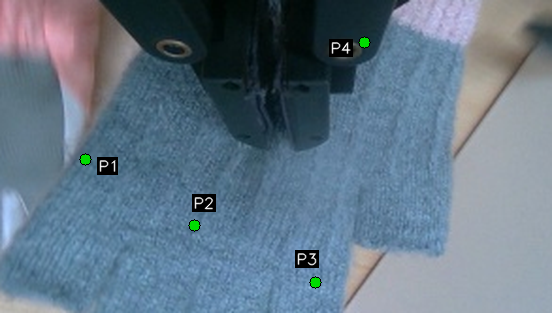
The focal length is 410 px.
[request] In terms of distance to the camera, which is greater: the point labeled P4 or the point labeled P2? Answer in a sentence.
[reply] The point labeled P2, it's more distant.
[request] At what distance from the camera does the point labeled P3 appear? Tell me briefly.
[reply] Roughly 12 cm.
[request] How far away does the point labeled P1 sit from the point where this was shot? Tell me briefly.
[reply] Roughly 11 cm.
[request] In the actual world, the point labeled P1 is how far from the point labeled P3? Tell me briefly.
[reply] approx 7 cm
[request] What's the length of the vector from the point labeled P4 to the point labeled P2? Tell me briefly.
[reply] Best guess: 7 cm.
